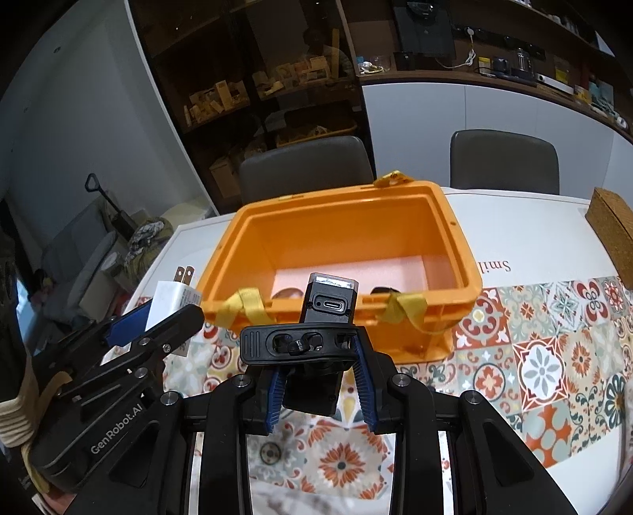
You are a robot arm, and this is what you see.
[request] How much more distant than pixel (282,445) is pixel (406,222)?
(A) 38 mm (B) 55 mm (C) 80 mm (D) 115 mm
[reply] (C)
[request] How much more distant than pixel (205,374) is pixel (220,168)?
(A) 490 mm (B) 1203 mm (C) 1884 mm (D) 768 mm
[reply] (D)
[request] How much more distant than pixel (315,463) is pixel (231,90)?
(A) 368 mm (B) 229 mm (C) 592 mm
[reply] (C)
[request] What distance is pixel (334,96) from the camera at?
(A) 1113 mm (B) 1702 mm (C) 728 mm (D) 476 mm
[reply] (A)
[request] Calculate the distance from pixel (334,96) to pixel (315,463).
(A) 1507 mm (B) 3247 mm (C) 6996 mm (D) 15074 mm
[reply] (A)
